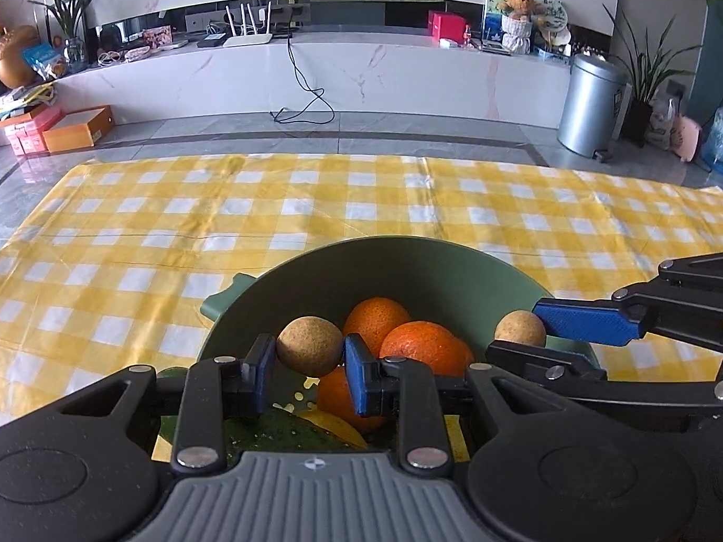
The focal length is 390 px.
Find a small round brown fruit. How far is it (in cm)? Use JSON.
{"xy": [310, 346], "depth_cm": 15.0}
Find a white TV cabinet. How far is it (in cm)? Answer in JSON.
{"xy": [337, 73], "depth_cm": 146.1}
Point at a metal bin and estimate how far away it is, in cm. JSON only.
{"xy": [589, 110], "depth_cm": 119.3}
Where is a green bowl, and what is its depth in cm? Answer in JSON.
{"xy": [417, 261], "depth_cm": 23.1}
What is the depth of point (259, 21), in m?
1.498
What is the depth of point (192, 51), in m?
1.436
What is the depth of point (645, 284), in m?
0.113
